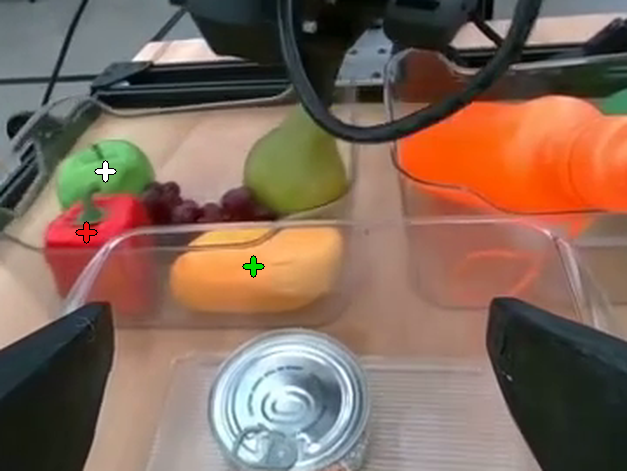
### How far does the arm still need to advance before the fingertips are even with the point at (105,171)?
0.309 m or so.

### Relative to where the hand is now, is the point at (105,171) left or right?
My answer: left.

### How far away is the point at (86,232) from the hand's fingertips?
0.286 m, roughly.

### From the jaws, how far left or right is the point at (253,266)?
Best guess: 0.008 m left.

